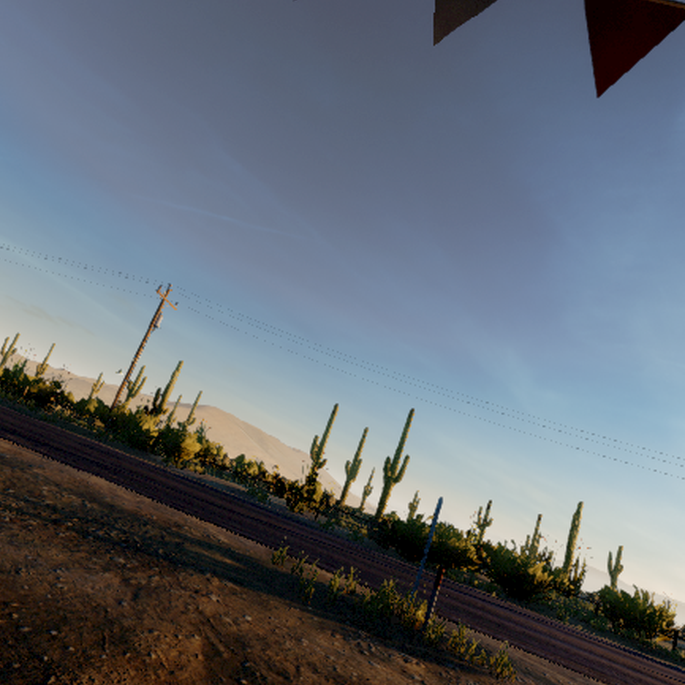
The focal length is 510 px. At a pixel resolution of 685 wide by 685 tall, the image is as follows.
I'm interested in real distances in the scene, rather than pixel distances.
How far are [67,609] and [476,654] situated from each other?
18.4ft

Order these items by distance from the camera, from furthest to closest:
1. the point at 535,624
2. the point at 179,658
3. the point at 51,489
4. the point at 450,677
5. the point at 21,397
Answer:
the point at 21,397, the point at 535,624, the point at 51,489, the point at 450,677, the point at 179,658

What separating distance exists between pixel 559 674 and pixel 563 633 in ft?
21.2

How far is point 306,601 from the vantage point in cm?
641

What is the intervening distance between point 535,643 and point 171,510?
7.12 meters

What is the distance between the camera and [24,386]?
23.4 meters

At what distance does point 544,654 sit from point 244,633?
6436mm

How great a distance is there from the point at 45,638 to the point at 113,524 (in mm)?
3614

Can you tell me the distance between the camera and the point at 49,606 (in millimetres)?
3525

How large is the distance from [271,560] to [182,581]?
305cm

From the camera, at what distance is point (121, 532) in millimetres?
6230

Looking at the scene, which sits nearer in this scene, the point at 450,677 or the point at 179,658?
the point at 179,658

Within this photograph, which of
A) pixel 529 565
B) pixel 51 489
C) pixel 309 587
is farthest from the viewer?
pixel 529 565

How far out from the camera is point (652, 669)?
12.4m

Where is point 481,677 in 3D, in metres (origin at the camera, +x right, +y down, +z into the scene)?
(1.55, 3.81, 5.81)

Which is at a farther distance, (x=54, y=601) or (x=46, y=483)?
(x=46, y=483)

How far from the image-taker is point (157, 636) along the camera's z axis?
3.65 m

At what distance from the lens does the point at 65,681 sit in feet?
8.81

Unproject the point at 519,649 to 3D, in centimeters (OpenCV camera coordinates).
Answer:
(275, 486, 815)

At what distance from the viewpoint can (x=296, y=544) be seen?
10.5 metres

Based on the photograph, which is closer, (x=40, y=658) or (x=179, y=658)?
(x=40, y=658)

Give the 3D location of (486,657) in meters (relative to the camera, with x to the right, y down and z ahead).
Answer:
(1.75, 3.92, 6.39)

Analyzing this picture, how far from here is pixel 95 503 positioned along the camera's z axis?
732 centimetres
